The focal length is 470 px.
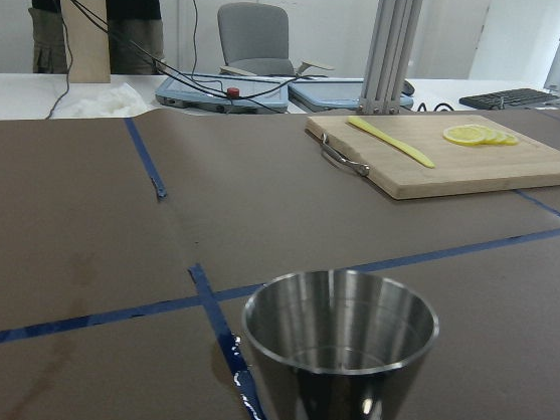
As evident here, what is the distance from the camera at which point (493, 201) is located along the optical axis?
531mm

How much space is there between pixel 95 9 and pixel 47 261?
95.6cm

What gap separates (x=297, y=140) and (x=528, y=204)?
0.969ft

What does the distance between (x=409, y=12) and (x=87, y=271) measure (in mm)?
613

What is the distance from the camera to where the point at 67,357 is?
0.264m

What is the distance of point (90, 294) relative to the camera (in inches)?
12.27

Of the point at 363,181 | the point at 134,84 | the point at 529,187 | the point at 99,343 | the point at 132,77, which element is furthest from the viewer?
the point at 132,77

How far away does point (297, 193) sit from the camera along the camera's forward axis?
485mm

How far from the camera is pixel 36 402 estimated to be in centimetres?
23.6

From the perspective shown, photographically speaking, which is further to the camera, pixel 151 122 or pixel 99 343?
pixel 151 122

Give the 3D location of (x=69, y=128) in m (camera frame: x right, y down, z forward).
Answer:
(-0.249, -0.097, 0.566)

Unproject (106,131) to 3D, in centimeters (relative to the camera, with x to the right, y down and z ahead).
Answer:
(-20.8, -9.5, 57.1)

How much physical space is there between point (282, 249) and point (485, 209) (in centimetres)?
25.7

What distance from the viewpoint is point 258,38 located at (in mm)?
2288

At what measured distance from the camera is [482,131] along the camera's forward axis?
69.5 centimetres

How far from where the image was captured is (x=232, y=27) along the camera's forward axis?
85.34 inches

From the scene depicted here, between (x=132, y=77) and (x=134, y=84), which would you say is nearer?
(x=134, y=84)

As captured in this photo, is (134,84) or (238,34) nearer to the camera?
(134,84)

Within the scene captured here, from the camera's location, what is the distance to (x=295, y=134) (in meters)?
0.651

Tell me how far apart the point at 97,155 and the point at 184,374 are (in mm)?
320

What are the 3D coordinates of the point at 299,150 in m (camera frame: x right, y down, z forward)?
(0.024, -0.076, 0.596)

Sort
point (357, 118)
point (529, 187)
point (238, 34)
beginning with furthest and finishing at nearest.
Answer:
point (238, 34)
point (357, 118)
point (529, 187)

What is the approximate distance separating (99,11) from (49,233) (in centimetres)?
92.0
